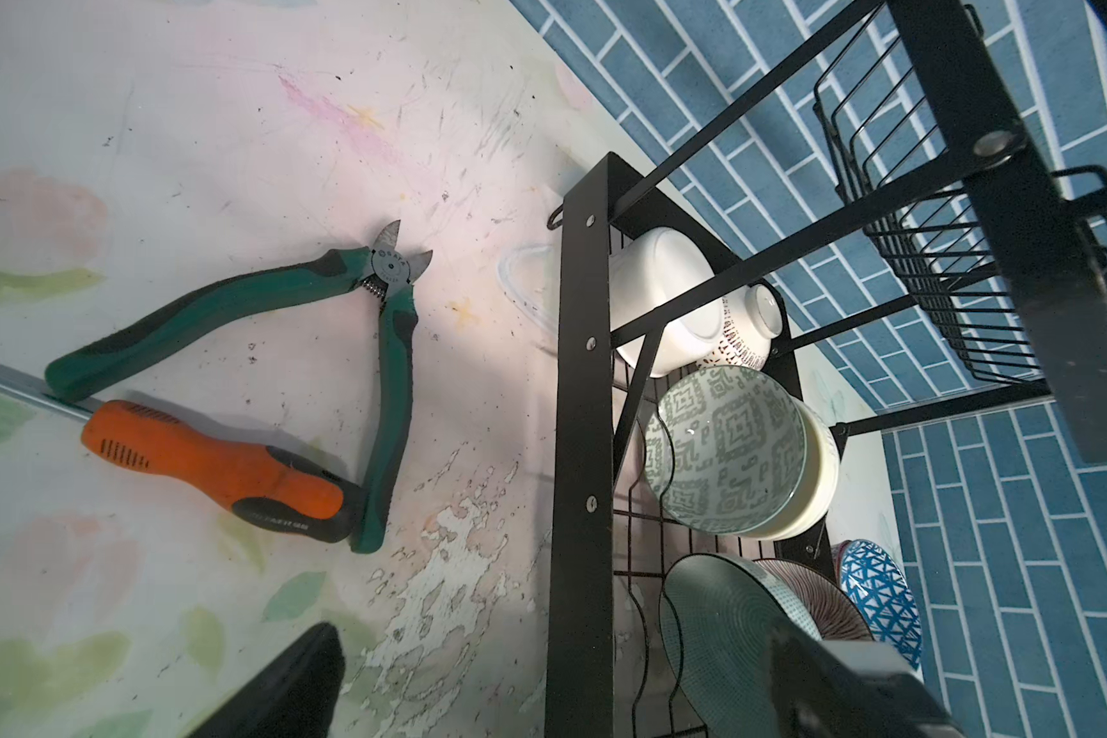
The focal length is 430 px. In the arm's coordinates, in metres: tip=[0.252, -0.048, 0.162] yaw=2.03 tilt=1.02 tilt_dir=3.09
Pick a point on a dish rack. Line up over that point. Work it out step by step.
Dish rack: pixel (1009, 254)
Spot straight below the gripper: (340, 604)
Gap right in the image: about 0.117 m
Gap up in the image: about 0.098 m
Image right, in the arm's axes = (cos(yaw), sin(yaw)) = (cos(2.03), sin(2.03)) = (-0.443, 0.896)
Image up, in the arm's axes = (-sin(yaw), cos(yaw)) = (-0.896, -0.443)
Move = gap right * image right + gap up * image up = 0.117 * (-0.443, 0.896) + 0.098 * (-0.896, -0.443) = (-0.140, 0.061) m
New position = tip + move = (0.252, -0.048) + (-0.140, 0.061) = (0.112, 0.013) m
Length of the move = sqrt((-0.140)^2 + 0.061^2) = 0.153 m
Lined up to begin with (within 0.02 m)? 0.153 >= 0.02, so no
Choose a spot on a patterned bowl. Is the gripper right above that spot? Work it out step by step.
Patterned bowl: pixel (724, 432)
Spot straight below the gripper: (340, 604)
Gap right in the image: about 0.271 m
Gap up in the image: about 0.111 m
Image right, in the arm's axes = (cos(yaw), sin(yaw)) = (cos(2.03), sin(2.03)) = (-0.443, 0.896)
Image up, in the arm's axes = (-sin(yaw), cos(yaw)) = (-0.896, -0.443)
Move = gap right * image right + gap up * image up = 0.271 * (-0.443, 0.896) + 0.111 * (-0.896, -0.443) = (-0.220, 0.194) m
New position = tip + move = (0.252, -0.048) + (-0.220, 0.194) = (0.032, 0.146) m
Length of the move = sqrt((-0.220)^2 + 0.194^2) = 0.293 m
Lined up (within 0.02 m)? 0.293 >= 0.02, so no
